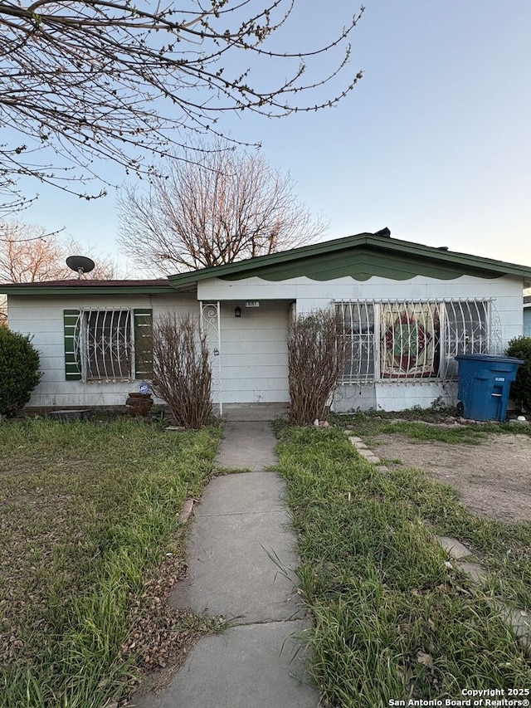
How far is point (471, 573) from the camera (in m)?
2.04
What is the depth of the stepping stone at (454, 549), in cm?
230.2
